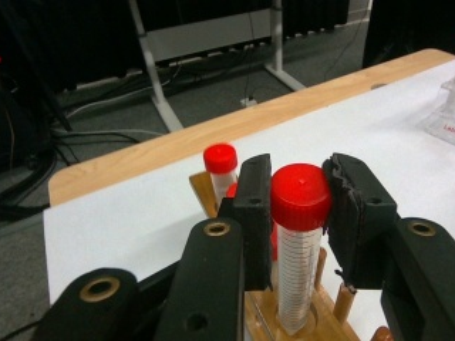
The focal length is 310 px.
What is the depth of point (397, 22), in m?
1.456
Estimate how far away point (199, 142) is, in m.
0.461
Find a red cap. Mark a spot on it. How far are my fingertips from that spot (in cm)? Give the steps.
Where the fingertips would meet: pixel (297, 191), depth ≈ 11.4 cm
Red cap: pixel (219, 157), depth ≈ 19.2 cm
Ahead = object depth - fingertip depth = 19.2 - 11.4 = 7.8 cm
Right of the fingertips ≈ -4.2 cm
Down from the fingertips ≈ -1.6 cm
Distance = √(ahead² + right² + down²) = √(7.8² + (-4.2)² + (-1.6)²) = 9.0 cm
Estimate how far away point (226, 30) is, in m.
1.691
